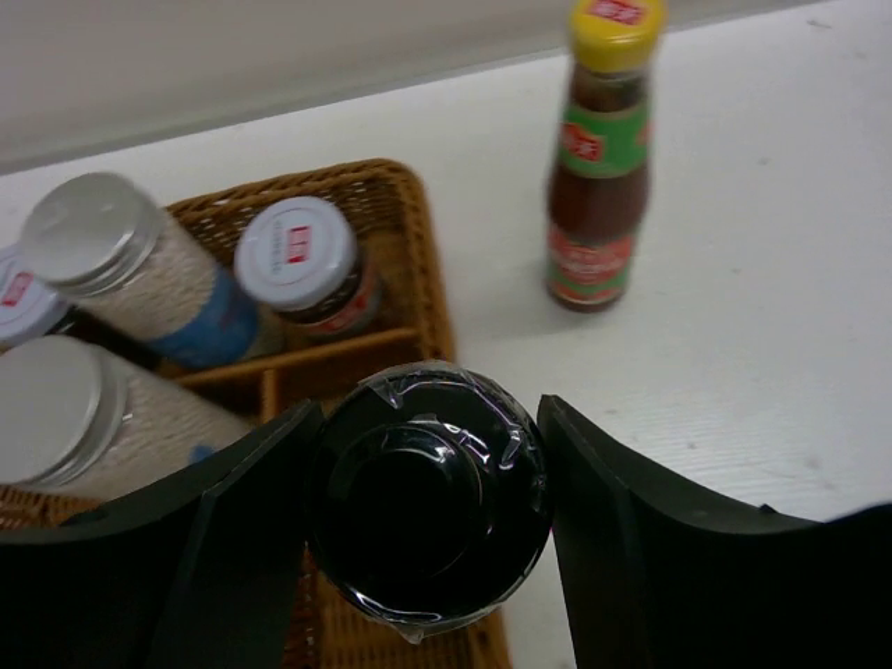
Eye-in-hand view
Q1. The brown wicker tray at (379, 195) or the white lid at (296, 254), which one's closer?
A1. white lid

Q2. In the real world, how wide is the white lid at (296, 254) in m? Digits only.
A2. 0.061

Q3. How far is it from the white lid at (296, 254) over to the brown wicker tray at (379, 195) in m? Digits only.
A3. 0.102

